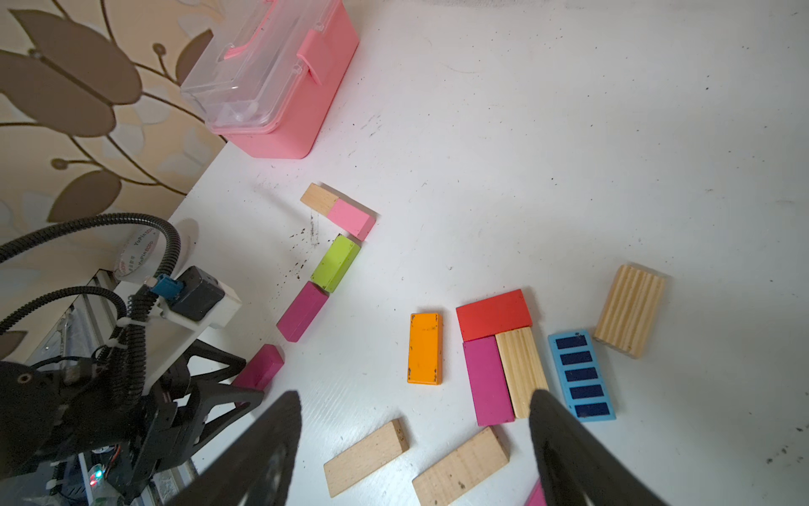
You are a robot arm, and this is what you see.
(1) Does the pink block at (484, 366) have a width larger than 1.2 cm? Answer yes or no.
Solution: yes
(2) The orange block at (425, 324) less wide than 7 cm? Answer yes or no.
Solution: yes
(3) The wood block at (473, 462) or the orange block at (425, 324): which one is nearer the camera?
Solution: the wood block
